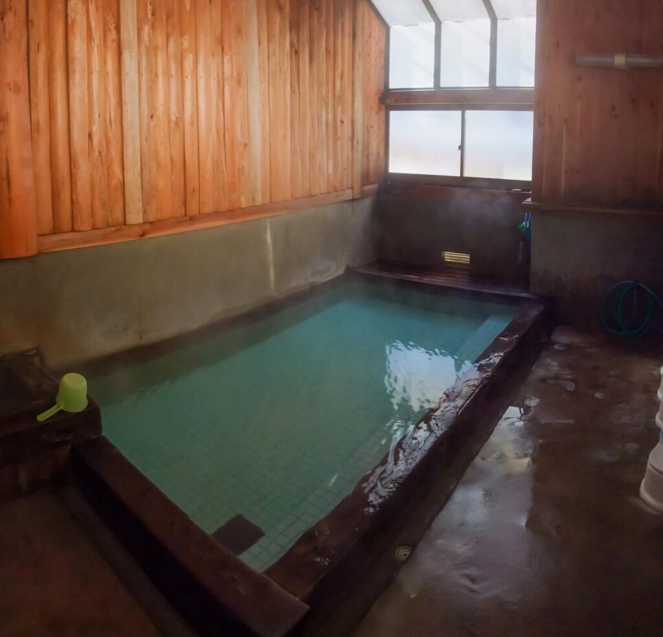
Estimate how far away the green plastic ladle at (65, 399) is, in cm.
297.5
